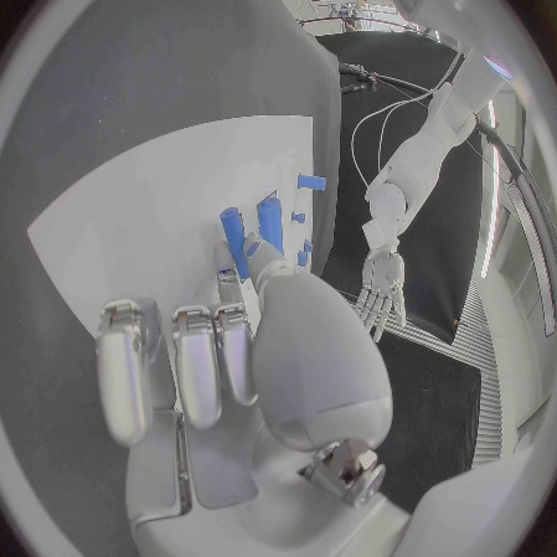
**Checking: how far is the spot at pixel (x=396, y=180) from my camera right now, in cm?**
Approx. 29.1 cm

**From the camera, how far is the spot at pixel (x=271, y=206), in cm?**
Approx. 15.8 cm

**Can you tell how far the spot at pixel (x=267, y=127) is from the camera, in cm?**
Approx. 16.5 cm

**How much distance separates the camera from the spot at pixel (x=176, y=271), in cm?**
Approx. 10.7 cm

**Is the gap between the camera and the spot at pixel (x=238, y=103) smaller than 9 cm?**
Nope

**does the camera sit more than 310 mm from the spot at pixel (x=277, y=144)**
Nope

